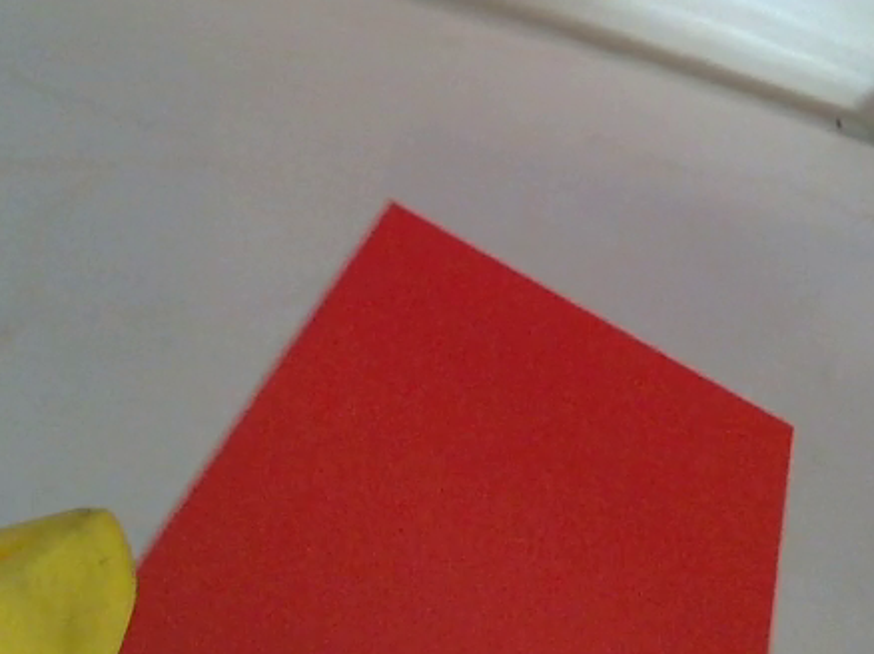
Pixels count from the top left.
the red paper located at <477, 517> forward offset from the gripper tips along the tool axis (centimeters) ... 12.6
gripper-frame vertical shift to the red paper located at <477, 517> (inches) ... down 4.6
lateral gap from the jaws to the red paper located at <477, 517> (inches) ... left 0.5
